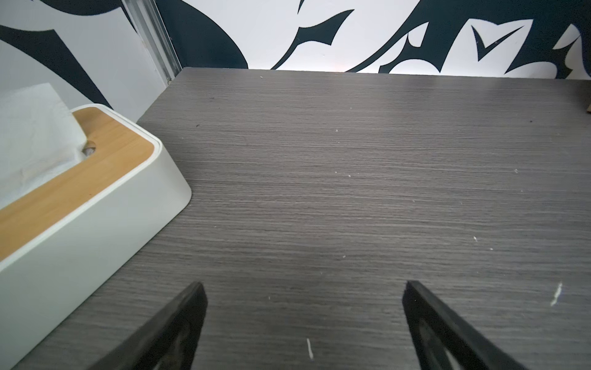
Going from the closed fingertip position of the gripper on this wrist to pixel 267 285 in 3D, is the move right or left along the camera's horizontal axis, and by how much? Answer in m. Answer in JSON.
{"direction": "left", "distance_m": 0.026}

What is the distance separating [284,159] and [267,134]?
0.163 feet

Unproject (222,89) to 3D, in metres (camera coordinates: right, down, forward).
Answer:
(-0.133, -0.135, 0.342)

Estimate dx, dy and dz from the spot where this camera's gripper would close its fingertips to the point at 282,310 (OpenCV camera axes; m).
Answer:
(-0.014, 0.038, 0.054)

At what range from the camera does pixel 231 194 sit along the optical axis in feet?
0.694

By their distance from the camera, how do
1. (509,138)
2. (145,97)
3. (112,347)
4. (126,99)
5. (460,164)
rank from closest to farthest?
(112,347) < (460,164) < (509,138) < (126,99) < (145,97)

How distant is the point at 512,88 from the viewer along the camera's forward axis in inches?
13.52

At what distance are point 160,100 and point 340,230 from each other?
0.326 meters

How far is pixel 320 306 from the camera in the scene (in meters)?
0.150

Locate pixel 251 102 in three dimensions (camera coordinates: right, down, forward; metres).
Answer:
(-0.078, -0.106, 0.317)

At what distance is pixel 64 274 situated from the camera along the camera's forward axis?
0.132 meters

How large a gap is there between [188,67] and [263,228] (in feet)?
1.183

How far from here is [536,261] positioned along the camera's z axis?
0.169 metres

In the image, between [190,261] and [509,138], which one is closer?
[190,261]

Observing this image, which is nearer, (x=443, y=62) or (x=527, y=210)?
(x=527, y=210)

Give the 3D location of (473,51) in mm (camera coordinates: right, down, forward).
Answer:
(316, -217, 381)

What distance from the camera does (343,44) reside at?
15.27 inches

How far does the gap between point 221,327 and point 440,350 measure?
0.427 ft

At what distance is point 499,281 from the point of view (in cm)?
16.0

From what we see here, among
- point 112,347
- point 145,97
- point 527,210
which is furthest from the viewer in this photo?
point 145,97

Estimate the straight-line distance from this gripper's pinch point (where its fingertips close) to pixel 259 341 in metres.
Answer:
0.072

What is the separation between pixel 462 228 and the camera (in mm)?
187

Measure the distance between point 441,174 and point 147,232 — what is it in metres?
0.291

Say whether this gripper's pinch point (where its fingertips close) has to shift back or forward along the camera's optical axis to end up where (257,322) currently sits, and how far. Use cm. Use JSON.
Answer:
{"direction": "forward", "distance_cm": 4.9}

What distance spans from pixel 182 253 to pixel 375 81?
14.08 inches

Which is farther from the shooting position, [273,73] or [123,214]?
[273,73]

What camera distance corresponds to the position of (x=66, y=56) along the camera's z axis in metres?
0.262
